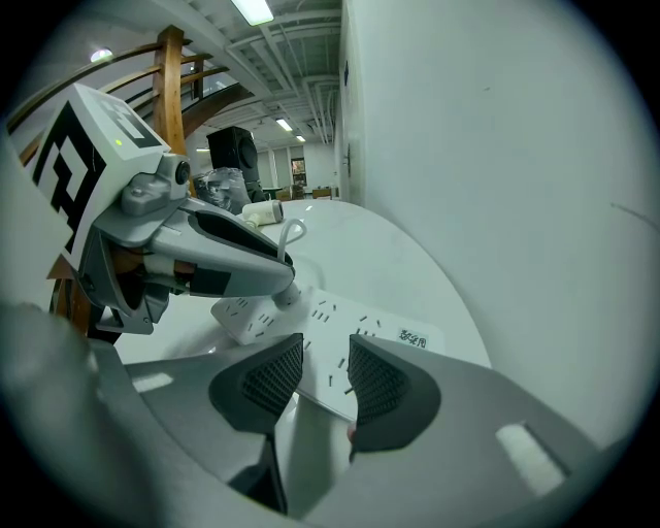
> I want to know how far the point at x=470, y=209 is from the camera. Answer in cm. No need to be exact. Answer in JSON.
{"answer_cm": 15}
> Camera-to-point at x=432, y=149 range? Answer in cm. No need to be exact. Answer in JSON.
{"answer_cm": 20}
> What depth does the camera see the point at x=256, y=177 at? Answer in cm. No need to be exact. Answer in JSON.
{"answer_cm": 219}
> Depth reading at the point at x=317, y=319? Answer in cm. No need to be exact. Answer in JSON.
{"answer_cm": 14}
> what's the real distance the point at x=432, y=149 to the point at x=317, y=319
Answer in cm. No need to be exact. Answer in JSON.
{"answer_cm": 31}
